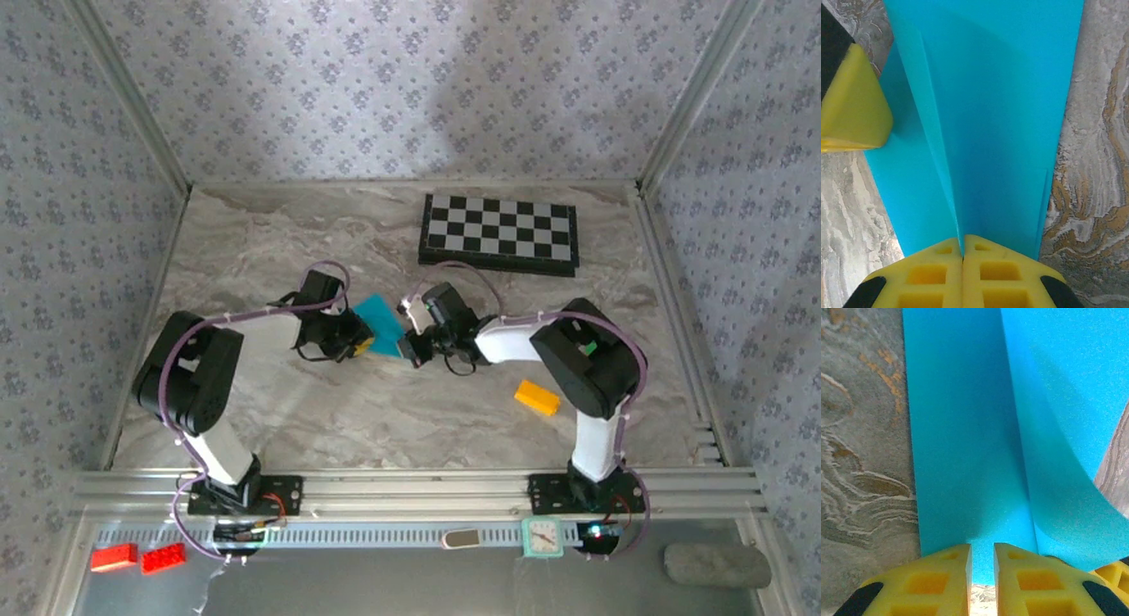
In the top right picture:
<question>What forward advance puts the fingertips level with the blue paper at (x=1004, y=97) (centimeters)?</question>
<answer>3.7 centimetres</answer>
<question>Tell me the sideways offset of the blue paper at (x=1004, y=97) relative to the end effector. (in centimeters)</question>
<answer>right: 1.8 centimetres</answer>
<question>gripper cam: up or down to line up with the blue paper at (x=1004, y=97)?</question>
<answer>up</answer>
